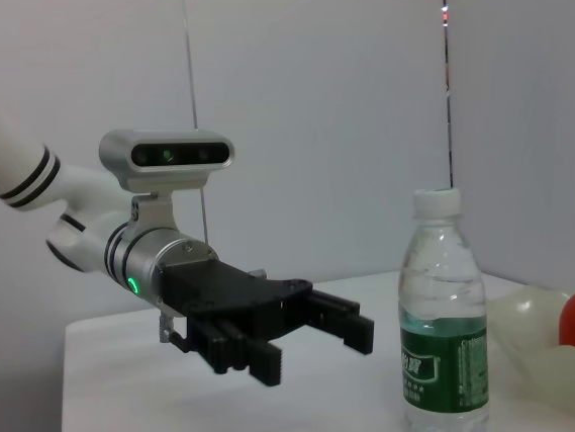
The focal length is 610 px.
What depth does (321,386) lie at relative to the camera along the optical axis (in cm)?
54.4

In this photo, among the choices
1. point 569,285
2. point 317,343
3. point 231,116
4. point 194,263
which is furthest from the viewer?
point 231,116

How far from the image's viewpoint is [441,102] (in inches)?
38.10

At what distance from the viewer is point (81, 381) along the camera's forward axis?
23.64 inches

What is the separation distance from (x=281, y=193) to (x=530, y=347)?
1.476ft

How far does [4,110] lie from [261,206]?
1.192 ft

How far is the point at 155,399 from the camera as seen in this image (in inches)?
21.44

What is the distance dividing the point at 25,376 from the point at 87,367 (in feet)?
0.79

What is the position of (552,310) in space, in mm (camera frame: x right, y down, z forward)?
(247, 88, 576)

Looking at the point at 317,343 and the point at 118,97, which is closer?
the point at 317,343

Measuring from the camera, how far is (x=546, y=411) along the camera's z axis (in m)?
0.47

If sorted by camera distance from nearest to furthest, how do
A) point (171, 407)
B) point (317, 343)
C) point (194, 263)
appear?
point (194, 263), point (171, 407), point (317, 343)

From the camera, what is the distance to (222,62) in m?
0.86

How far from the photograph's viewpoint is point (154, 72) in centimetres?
82.8

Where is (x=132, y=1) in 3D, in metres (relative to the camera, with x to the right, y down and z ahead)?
(-0.203, -0.282, 0.809)

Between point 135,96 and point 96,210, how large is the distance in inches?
13.11

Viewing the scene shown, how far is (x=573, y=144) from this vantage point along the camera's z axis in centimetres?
73.4

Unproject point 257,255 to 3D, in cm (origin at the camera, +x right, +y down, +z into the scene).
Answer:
(-4.5, 5.9, 91.6)

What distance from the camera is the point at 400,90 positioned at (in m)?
0.94

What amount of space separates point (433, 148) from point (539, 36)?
252mm

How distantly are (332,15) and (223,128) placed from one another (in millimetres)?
231

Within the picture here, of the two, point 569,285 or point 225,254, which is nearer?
point 569,285

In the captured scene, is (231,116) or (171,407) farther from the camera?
(231,116)
